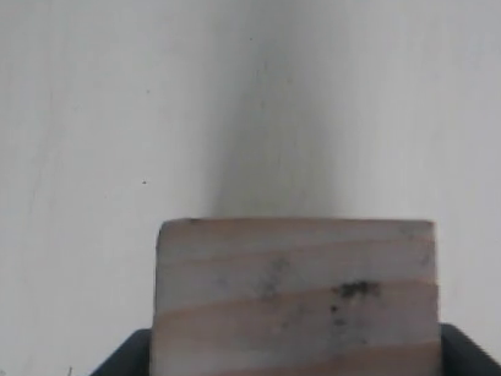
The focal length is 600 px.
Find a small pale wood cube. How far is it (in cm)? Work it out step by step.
Position in the image: (297, 361)
Edges: (150, 370), (440, 366)
Size in pixels = sqrt((440 - 150)**2 + (370 - 366)**2) = 290 px
Real size ~ 4.7 cm
Depth = focal length * real size / size in pixels = 600 * 4.7 / 290 = 9.7 cm
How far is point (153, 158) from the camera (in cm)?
34.6
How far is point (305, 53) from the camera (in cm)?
37.2
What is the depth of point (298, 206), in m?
0.344
